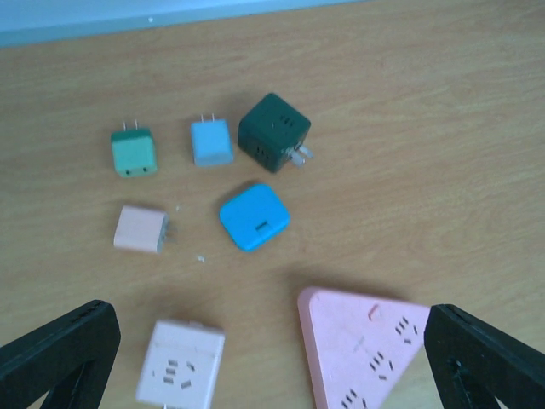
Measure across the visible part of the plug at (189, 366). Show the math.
Actual span ≈ 5.9 cm
Edges: (145, 357), (217, 373)
Apparent span = √((217 - 145)² + (373 - 357)²) = 74 px
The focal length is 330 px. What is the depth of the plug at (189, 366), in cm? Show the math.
Depth = focal length × actual span / apparent span = 330 × 5.9 / 74 = 26.3 cm
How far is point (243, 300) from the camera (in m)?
0.342
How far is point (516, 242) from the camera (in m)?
0.397
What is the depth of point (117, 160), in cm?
34.3
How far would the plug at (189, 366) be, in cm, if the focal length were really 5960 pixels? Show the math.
Depth = focal length × actual span / apparent span = 5960 × 5.9 / 74 = 475.2 cm
